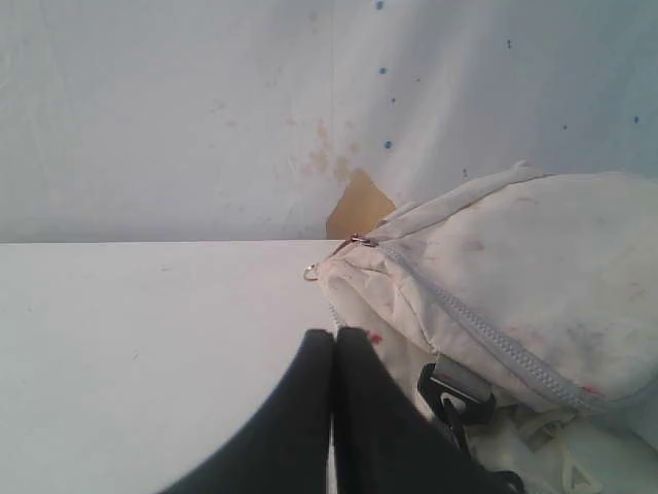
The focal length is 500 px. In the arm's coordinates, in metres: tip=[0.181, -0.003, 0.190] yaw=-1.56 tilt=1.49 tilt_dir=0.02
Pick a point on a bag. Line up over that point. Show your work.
Bag: pixel (536, 278)
Spot straight below the gripper: below the image
Error right in the image ≈ 0.151 m
Error up in the image ≈ 0.236 m
Image right, in the arm's axes = (cos(yaw), sin(yaw)) = (cos(-1.56), sin(-1.56)) = (0.011, -1.000)
Image up, in the arm's axes = (-sin(yaw), cos(yaw)) = (1.000, 0.011)
Move = error right × image right + error up × image up = 0.151 × (0.011, -1.000) + 0.236 × (1.000, 0.011) = (0.238, -0.148) m
New position = tip + move = (0.181, -0.003) + (0.238, -0.148) = (0.419, -0.151) m
Length of the move = √(0.238² + (-0.148)²) = 0.280 m
Already lined up (within 0.02 m)? 0.280 ≥ 0.02, so no
